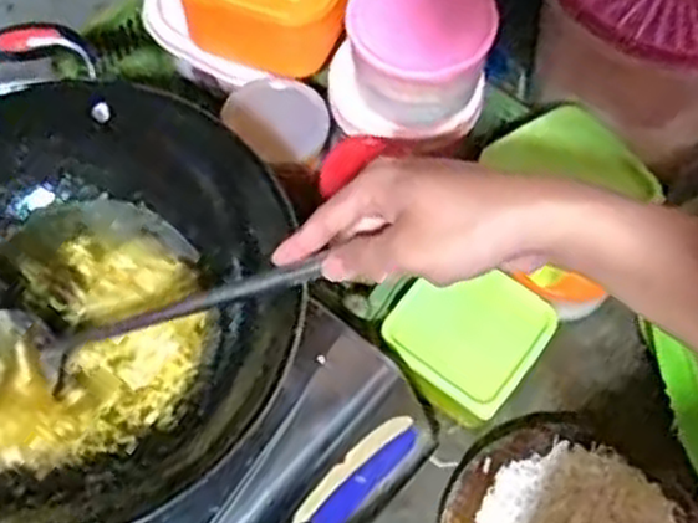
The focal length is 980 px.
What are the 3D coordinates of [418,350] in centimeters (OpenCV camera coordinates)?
(5.2, 6.8, 73.5)

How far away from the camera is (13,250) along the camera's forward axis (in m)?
0.68

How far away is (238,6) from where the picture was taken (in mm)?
765

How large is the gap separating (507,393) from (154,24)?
0.44 meters

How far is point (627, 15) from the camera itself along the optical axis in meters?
0.73

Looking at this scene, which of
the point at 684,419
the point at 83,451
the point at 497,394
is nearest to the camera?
the point at 83,451

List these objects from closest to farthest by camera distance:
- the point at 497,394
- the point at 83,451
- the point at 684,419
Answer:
the point at 83,451 < the point at 684,419 < the point at 497,394

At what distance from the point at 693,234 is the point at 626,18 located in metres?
0.33

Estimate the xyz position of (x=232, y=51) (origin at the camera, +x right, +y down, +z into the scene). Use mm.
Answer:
(-97, -174, 809)

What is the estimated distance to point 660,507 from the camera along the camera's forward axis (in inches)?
27.73

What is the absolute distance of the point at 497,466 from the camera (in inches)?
28.84

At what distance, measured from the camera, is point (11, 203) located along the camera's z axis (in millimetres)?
672

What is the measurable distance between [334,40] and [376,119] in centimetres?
7.2

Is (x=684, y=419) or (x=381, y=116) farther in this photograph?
(x=381, y=116)

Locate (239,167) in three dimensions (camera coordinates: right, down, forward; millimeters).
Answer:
(-74, -64, 660)

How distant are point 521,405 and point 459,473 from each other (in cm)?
9.0

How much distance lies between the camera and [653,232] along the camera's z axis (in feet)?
1.48

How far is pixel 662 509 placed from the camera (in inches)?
27.70

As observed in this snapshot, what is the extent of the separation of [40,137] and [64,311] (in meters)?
0.12

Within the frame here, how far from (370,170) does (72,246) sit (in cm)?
27.4

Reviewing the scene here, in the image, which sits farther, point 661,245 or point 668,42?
point 668,42

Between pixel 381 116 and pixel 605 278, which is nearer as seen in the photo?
pixel 605 278

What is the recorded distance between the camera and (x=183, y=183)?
0.67 m
